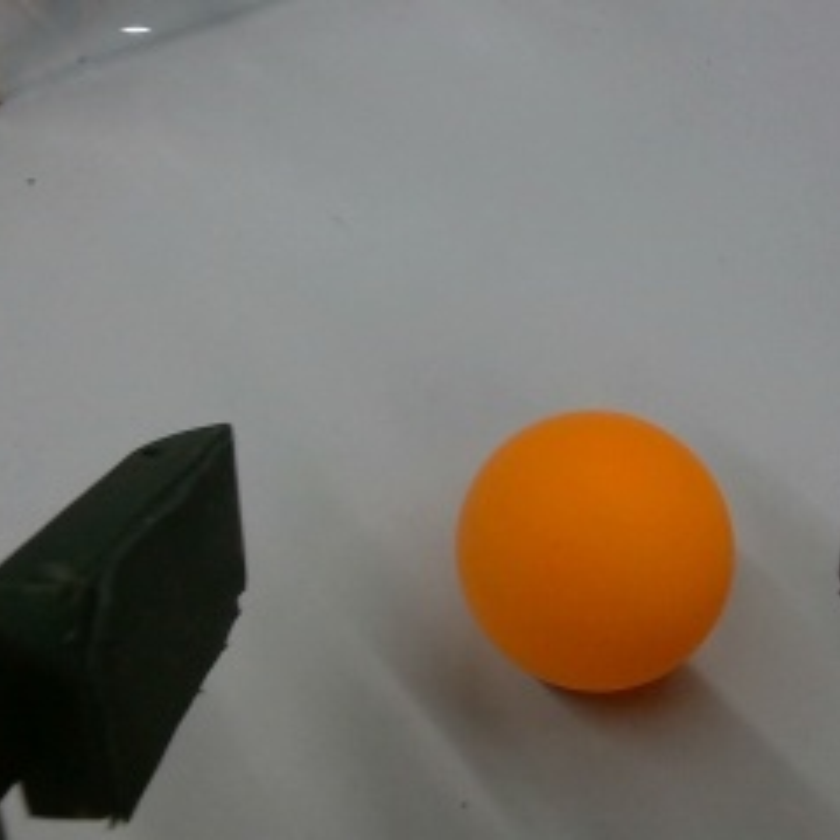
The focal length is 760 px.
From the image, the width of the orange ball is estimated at 3.8 cm.
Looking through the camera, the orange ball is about 9.5 cm away.
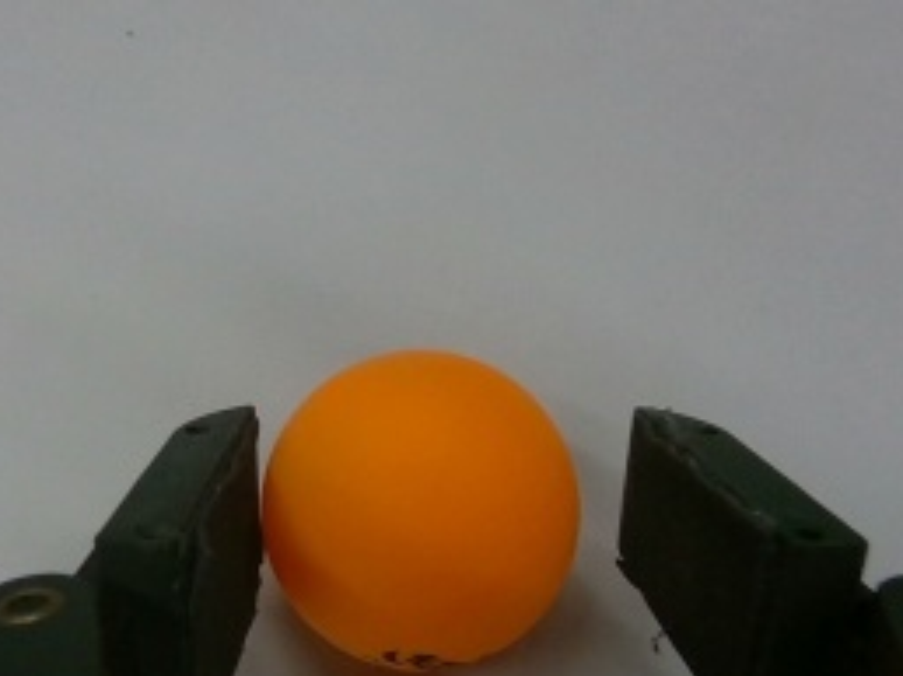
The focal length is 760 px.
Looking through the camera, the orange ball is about 8.1 cm away.
